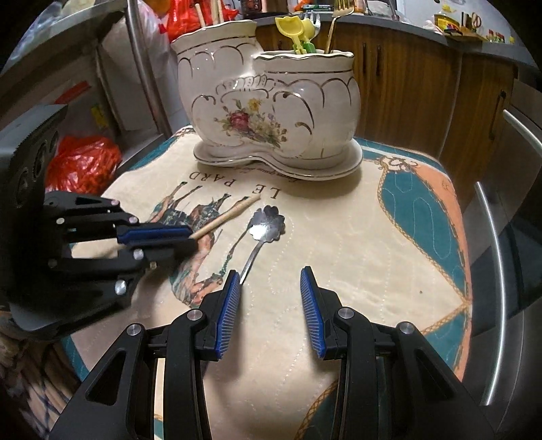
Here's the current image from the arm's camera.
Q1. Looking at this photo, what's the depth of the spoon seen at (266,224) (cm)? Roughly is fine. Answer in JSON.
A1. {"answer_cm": 17}

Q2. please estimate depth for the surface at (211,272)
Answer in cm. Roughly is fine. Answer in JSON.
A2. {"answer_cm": 14}

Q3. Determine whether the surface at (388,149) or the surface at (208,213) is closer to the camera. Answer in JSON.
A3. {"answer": "surface at (208,213)"}

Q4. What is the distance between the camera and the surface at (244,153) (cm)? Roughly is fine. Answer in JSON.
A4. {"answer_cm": 20}

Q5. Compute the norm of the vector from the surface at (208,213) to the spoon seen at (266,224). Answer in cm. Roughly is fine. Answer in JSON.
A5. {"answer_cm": 6}

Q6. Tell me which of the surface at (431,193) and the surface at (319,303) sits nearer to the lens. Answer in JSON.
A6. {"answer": "surface at (319,303)"}

